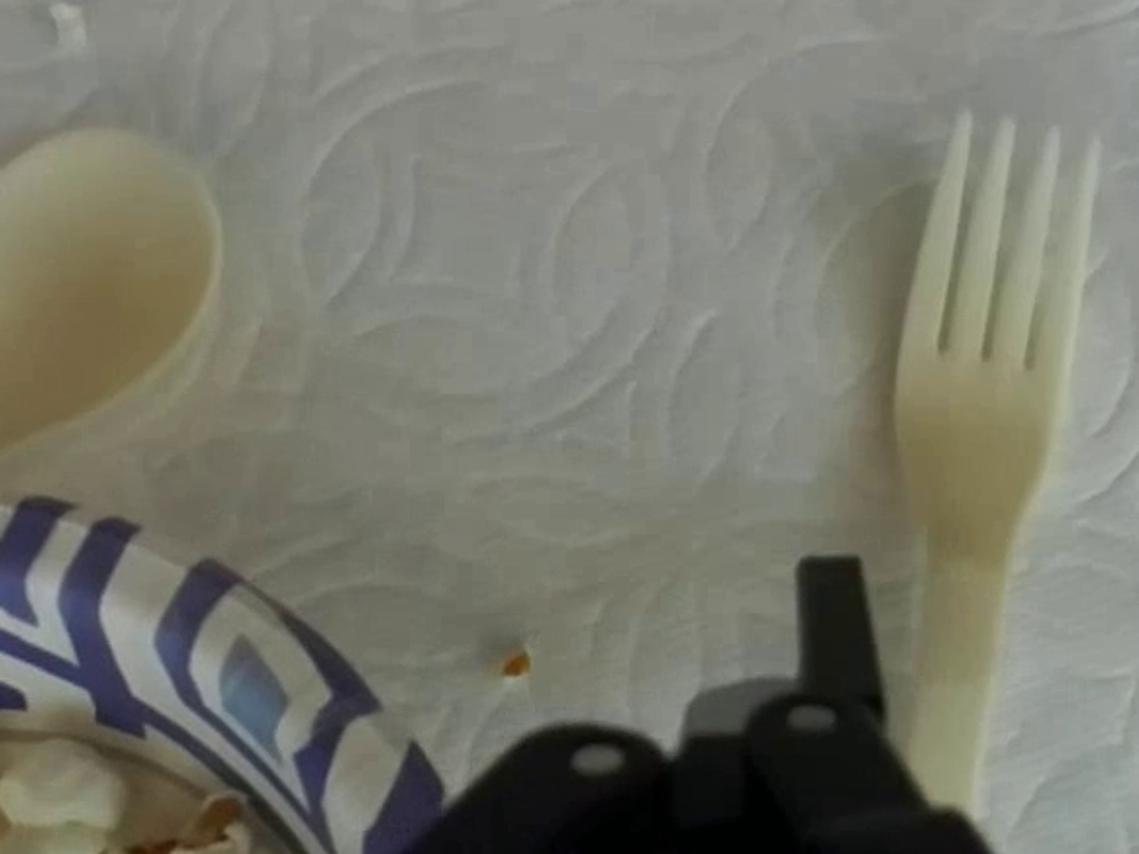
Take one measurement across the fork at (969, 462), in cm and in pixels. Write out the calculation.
True size ≈ 2.0 cm
Edge pixels: (897, 451), (1041, 473)
Size in the image = √((1041 - 897)² + (473 - 451)²) = 146 px
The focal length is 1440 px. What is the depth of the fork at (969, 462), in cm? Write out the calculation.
Depth = focal length × true size / size in the image = 1440 × 2.0 / 146 = 19.7 cm
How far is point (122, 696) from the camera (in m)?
0.174
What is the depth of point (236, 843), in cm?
17.4
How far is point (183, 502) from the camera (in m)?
0.196
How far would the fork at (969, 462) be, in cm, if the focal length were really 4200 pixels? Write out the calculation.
Depth = focal length × true size / size in the image = 4200 × 2.0 / 146 = 57.5 cm
